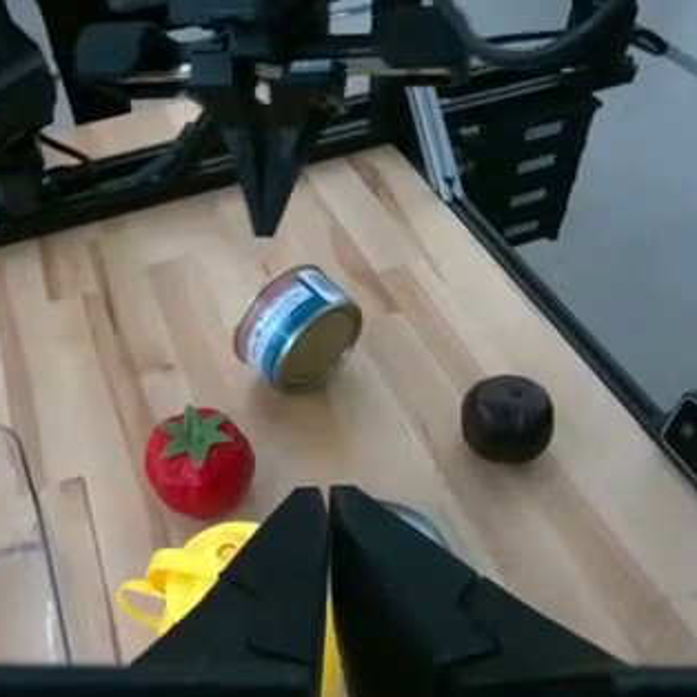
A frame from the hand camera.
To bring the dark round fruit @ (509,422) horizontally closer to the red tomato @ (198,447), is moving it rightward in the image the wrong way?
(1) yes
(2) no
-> 1
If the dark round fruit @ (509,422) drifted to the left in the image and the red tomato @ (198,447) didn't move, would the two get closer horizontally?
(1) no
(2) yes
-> 2
